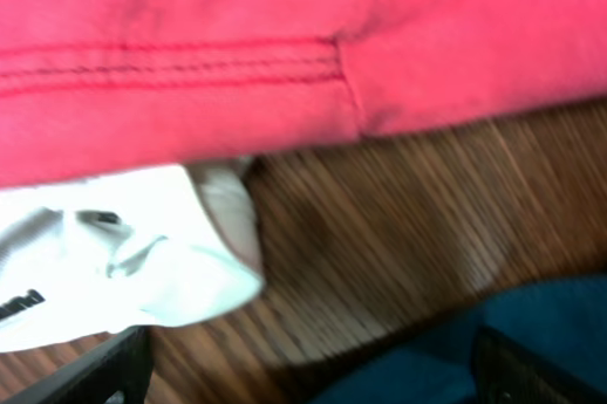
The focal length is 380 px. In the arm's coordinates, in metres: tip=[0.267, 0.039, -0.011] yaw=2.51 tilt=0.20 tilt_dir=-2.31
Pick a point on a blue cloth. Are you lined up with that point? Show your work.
Blue cloth: pixel (601, 322)
Where the gripper would land: (309, 339)
Error right in the image ≈ 0.069 m
Error up in the image ≈ 0.009 m
Image right, in the arm's axes = (cos(yaw), sin(yaw)) = (cos(2.51), sin(2.51)) = (-0.807, 0.590)
Image up, in the arm's axes = (-sin(yaw), cos(yaw)) = (-0.590, -0.807)
Move = error right * image right + error up * image up = 0.069 * (-0.807, 0.590) + 0.009 * (-0.590, -0.807) = (-0.061, 0.033) m
New position = tip + move = (0.267, 0.039) + (-0.061, 0.033) = (0.206, 0.072) m
Distance to move = sqrt((-0.061)^2 + 0.033^2) = 0.069 m
Lined up (within 0.02 m)? 0.069 >= 0.02, so no
